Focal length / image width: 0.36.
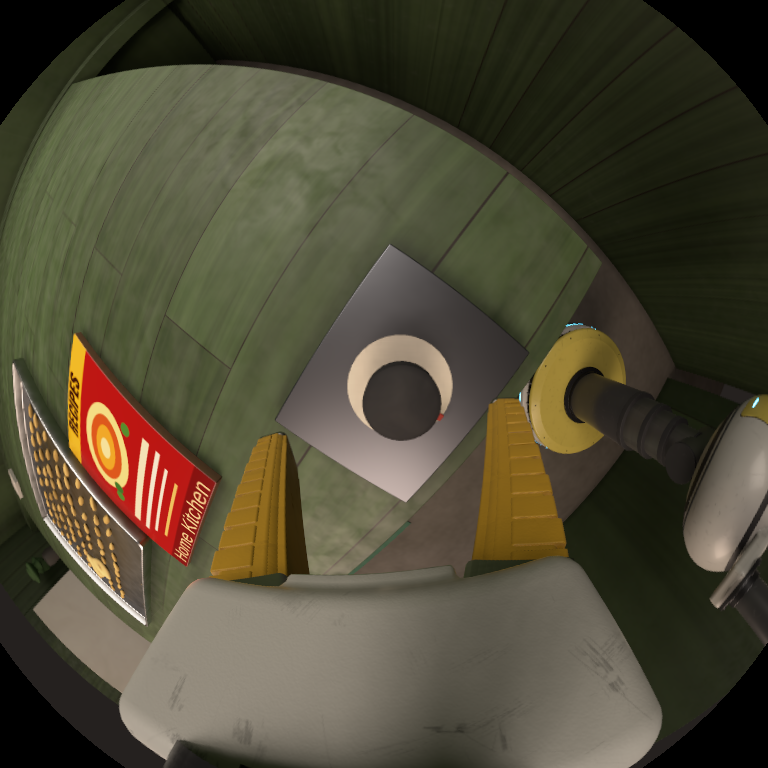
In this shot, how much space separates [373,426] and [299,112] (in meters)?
0.379

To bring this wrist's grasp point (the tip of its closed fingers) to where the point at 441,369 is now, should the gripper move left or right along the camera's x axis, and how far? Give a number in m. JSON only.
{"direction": "right", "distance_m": 0.053}

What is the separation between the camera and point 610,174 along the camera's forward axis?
1.636 ft

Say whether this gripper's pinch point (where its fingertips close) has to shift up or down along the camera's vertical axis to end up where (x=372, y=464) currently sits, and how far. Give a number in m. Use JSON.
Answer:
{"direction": "down", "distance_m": 0.056}

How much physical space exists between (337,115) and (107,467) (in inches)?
26.84

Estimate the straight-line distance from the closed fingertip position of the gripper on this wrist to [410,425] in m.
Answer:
0.060

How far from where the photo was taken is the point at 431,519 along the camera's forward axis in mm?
1208

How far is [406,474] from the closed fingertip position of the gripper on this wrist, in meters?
0.151

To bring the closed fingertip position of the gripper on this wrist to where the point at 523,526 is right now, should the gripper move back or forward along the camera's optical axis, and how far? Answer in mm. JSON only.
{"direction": "back", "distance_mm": 107}

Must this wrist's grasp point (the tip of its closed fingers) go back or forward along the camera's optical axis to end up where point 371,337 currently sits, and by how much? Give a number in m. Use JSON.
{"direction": "forward", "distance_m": 0.098}

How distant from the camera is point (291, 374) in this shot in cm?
29.3

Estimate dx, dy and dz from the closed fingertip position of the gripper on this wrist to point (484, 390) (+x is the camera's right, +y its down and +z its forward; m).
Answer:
(0.100, -0.026, 0.108)

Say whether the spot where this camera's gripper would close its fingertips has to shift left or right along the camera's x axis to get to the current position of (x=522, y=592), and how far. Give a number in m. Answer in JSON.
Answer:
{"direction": "right", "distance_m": 0.020}

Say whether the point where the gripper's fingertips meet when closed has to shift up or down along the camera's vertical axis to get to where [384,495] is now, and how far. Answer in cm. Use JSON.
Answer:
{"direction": "down", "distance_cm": 10.6}

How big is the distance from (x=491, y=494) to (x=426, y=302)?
0.209 m

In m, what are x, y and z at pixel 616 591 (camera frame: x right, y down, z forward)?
(1.015, 0.905, 0.663)

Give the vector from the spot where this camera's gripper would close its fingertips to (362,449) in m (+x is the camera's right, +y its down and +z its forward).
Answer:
(-0.026, 0.038, 0.127)

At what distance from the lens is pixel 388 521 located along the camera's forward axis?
337mm

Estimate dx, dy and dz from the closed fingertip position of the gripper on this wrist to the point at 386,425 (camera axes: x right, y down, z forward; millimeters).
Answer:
(-1, 1, 57)

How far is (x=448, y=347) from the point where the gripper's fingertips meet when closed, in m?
0.134
